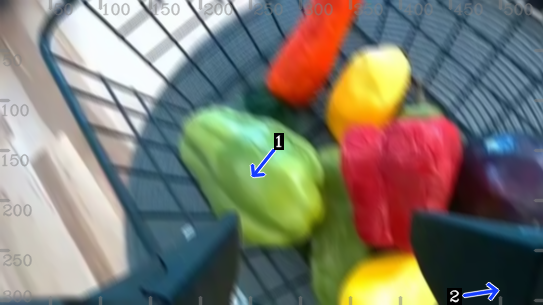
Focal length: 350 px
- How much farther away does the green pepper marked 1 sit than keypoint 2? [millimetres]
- It's 124 mm deeper.
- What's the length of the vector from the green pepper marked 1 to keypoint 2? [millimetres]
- I get 136 mm.
